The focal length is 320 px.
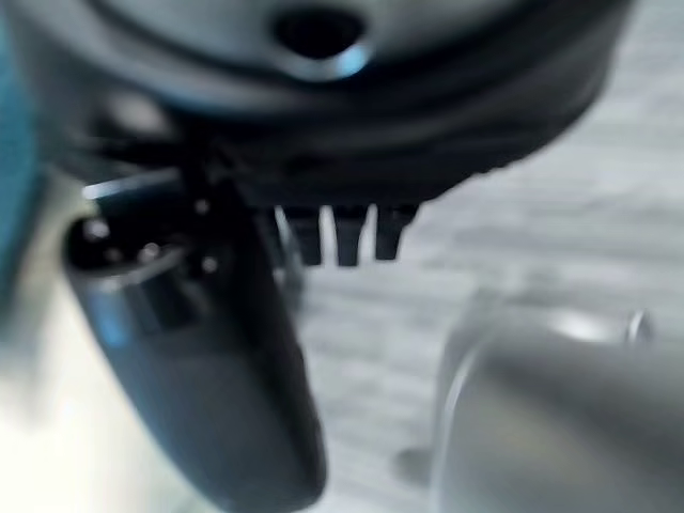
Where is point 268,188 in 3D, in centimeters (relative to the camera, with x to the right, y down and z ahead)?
(-1.6, -1.8, 7.2)

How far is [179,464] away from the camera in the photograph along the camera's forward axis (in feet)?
0.234

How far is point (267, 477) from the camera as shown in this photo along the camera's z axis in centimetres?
7.9

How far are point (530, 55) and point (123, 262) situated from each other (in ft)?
0.230

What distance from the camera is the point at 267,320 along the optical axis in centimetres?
6.6

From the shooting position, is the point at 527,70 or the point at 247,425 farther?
the point at 247,425

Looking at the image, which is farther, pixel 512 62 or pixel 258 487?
pixel 258 487

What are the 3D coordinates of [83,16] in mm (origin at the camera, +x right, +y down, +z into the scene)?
(-34, -33, 42)

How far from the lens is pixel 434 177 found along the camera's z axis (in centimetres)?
6.9

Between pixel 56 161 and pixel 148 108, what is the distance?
2.7 cm

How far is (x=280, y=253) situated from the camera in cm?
15.2

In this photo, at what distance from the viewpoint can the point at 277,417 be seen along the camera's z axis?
0.071 meters

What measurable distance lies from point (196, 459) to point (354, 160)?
7.2 cm

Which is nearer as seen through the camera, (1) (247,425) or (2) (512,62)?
(2) (512,62)

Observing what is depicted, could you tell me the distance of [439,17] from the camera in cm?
4.3

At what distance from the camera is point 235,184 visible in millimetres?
67

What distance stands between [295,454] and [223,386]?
0.029 meters

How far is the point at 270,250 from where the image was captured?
5.51 inches

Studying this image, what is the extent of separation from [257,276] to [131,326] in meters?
0.022

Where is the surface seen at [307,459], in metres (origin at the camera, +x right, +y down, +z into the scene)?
(-0.009, 0.048, 0.081)

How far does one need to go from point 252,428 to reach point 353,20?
7.6 centimetres
